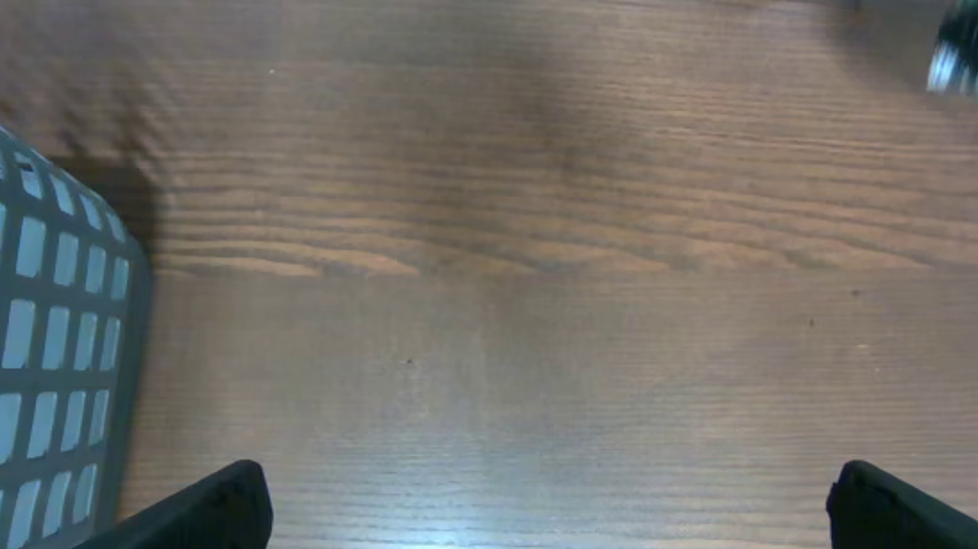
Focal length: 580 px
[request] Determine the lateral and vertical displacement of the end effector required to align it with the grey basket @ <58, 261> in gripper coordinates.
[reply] 21.0 cm to the left and 2.5 cm down
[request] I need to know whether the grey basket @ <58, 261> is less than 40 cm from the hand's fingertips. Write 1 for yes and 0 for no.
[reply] 1
